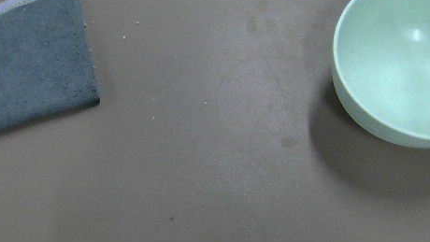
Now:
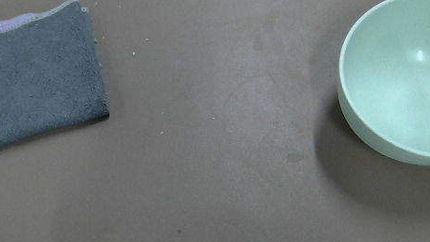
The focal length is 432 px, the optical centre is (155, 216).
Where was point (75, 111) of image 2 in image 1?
[64, 97]
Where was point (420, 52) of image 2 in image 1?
[417, 32]
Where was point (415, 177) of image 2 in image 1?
[412, 161]
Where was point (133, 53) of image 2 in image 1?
[123, 37]
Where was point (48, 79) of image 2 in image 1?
[36, 65]
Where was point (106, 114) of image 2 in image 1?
[96, 100]
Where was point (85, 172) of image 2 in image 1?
[75, 160]
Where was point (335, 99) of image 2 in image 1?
[329, 81]
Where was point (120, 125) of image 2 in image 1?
[110, 111]
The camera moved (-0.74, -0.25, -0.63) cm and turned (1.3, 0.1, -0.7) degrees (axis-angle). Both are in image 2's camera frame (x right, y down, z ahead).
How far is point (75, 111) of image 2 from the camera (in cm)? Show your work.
Same point in image 1: (64, 97)
Lens distortion: small
Without the rotation = (64, 97) rotated by (-1.3, -0.1, 0.7) degrees = (65, 106)
Shift in x = 65 − 75 = -10 px
Pixels from centre = 65 − 155 = -90 px
Depth = (focal length × move right − pixels from centre × move ahead) ÷ shift = (432 × (-0.74) − (-90) × (-0.63)) ÷ (-10) = (-319.68 − 56.7) ÷ (-10) = -376.38 ÷ (-10) = 37.6 cm
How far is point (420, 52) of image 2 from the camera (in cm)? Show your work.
Same point in image 1: (417, 32)
Lens distortion: small
Without the rotation = (417, 32) rotated by (-1.3, -0.1, 0.7) degrees = (416, 47)
Shift in y = 47 − 52 = -5 px, too small to triangulate
Depth ≈ 35.0 cm
